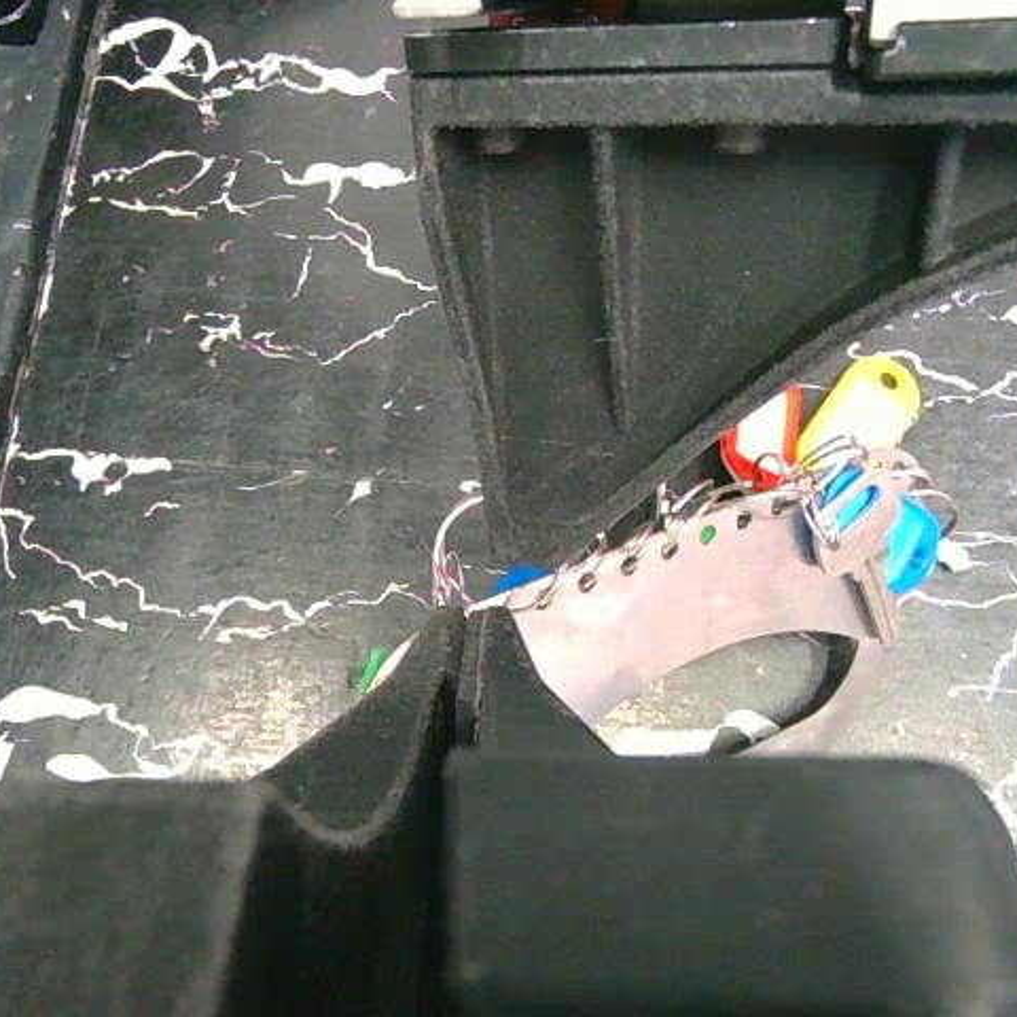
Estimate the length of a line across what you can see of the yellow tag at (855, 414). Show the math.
Actual size ≈ 2.2 cm
Endpoints: (828, 396), (899, 443)
Size in the image = √((899 - 828)² + (443 - 396)²) = 85 px
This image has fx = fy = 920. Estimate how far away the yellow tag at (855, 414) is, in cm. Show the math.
Depth = focal length · actual size / size in the image = 920 · 2.2 / 85 = 23.8 cm
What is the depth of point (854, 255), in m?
0.115
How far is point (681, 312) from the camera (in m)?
0.126
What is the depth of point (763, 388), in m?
0.127
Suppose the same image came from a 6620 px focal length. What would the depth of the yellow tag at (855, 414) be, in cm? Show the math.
Depth = focal length · actual size / size in the image = 6620 · 2.2 / 85 = 171.3 cm
